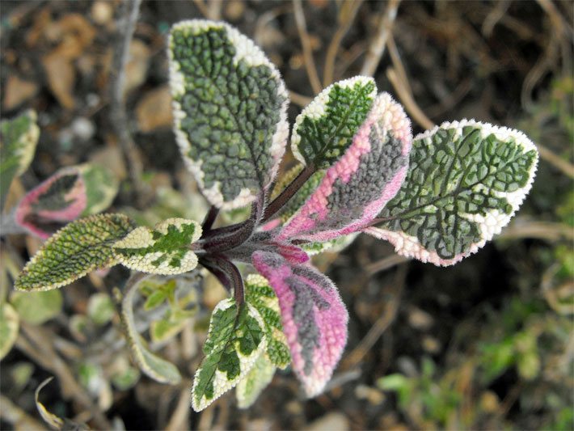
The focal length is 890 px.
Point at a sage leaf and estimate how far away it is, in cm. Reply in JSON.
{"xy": [458, 191], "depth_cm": 19.0}
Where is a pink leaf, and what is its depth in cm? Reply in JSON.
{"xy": [358, 177], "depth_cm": 18.2}
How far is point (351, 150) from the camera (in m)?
0.18
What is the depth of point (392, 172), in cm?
18.2
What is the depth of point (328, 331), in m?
0.18
